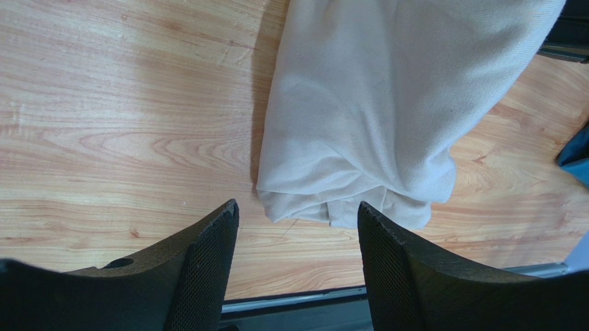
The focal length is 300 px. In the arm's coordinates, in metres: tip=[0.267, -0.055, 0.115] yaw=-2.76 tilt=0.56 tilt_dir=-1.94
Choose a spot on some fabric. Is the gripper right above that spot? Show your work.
Fabric: at (342, 120)
Spot straight below the gripper: (245, 134)
Error right in the image ~ 0.072 m
Error up in the image ~ 0.011 m
Image right, in the arm's axes = (cos(yaw), sin(yaw)) = (cos(-2.76), sin(-2.76)) = (-0.928, -0.372)
Image up, in the arm's axes = (-sin(yaw), cos(yaw)) = (0.372, -0.928)
Move = error right * image right + error up * image up = 0.072 * (-0.928, -0.372) + 0.011 * (0.372, -0.928) = (-0.063, -0.037) m
Target = tip + move = (0.267, -0.055) + (-0.063, -0.037) = (0.204, -0.092) m
Distance to move = sqrt((-0.063)**2 + (-0.037)**2) = 0.073 m
Lined up (within 0.02 m)? 0.073 >= 0.02, so no
